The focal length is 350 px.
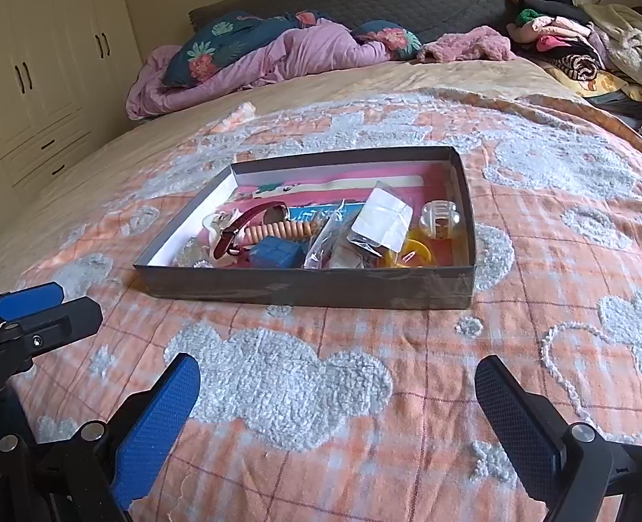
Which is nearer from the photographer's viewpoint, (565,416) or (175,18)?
(565,416)

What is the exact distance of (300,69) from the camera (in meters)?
1.409

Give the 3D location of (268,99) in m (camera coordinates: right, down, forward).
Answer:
(-0.186, -0.559, 1.105)

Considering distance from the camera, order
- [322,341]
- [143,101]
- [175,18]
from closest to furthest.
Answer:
[322,341], [143,101], [175,18]

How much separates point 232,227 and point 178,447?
0.192 m

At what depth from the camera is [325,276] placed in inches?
9.69

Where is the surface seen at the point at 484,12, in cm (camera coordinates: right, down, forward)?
(90.1, -141.2, 143.0)

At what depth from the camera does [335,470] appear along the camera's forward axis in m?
0.172

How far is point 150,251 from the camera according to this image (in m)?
0.328

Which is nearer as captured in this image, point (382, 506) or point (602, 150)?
point (382, 506)

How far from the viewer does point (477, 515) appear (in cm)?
12.9

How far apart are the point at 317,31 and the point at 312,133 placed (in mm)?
1093

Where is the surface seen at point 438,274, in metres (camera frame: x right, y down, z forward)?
(0.078, 0.009, 0.221)

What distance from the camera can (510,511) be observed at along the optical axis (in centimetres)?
12.4

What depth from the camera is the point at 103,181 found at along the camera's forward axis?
2.615 feet

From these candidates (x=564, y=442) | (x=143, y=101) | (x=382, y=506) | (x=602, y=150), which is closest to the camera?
(x=564, y=442)

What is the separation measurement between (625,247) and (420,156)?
260mm

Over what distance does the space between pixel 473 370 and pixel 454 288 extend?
5.8 centimetres

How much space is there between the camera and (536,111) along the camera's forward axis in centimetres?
53.0

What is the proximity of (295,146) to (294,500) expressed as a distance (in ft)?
1.717

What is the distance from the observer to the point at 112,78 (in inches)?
83.42

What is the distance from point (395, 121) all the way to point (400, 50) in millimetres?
1016

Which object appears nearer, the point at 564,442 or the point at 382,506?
the point at 564,442
